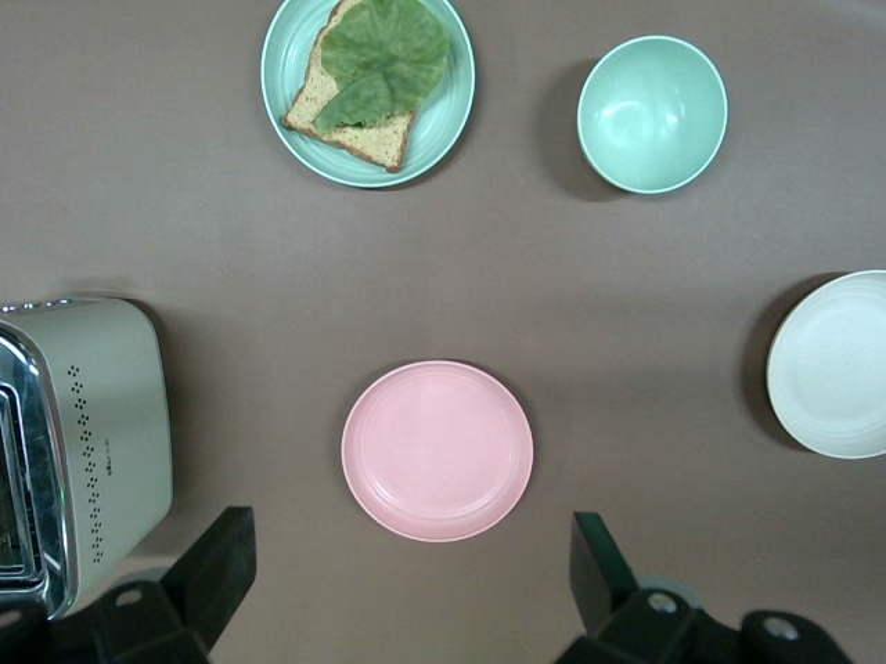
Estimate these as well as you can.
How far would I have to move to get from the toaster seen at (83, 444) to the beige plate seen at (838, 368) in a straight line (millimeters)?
700 millimetres or so.
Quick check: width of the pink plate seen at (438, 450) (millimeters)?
Probably around 201 millimetres.
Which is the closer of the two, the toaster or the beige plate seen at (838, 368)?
That would be the toaster.
